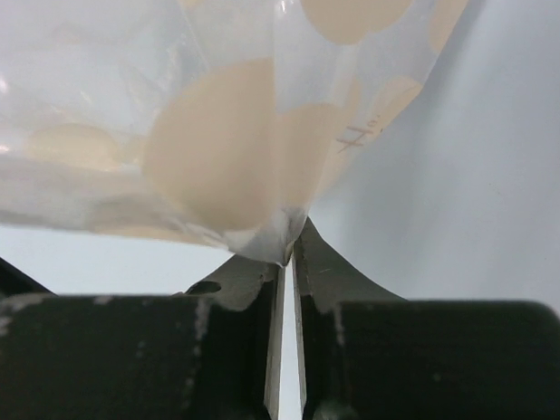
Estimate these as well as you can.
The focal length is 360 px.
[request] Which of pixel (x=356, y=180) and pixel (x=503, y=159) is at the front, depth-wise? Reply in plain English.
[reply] Pixel (x=503, y=159), by the look of it.
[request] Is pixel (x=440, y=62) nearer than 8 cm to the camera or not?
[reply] No.
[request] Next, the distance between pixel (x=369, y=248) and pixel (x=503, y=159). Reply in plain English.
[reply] The distance is about 8.0 cm.
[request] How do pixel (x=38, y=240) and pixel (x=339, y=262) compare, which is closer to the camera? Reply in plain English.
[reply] Should be pixel (x=339, y=262).
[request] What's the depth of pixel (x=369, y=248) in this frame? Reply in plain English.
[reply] Looks like 20.1 cm.
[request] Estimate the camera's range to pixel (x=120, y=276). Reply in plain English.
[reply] Estimated at 28.2 cm.
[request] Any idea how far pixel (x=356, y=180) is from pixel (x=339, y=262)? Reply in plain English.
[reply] ~11.3 cm
